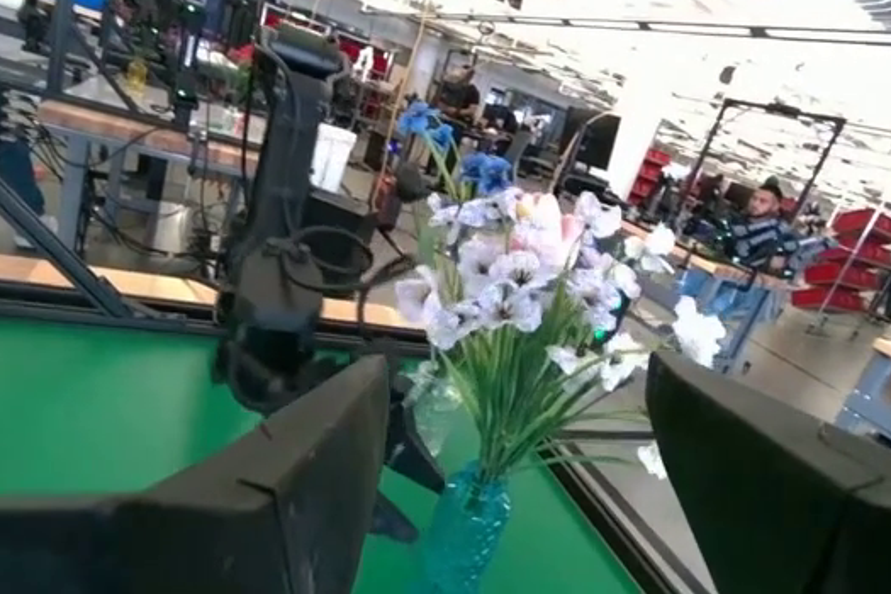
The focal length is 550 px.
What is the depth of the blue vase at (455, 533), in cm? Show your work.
True span: about 5.4 cm
Endpoints: (432, 524), (496, 551)
Span in the image = sqrt((496 - 432)^2 + (551 - 524)^2) = 69 px
Distance from the camera = focal length * true span / span in the image = 550 * 5.4 / 69 = 43.0 cm
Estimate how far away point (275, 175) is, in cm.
47.8
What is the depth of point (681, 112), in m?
4.595
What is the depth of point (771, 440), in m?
0.069
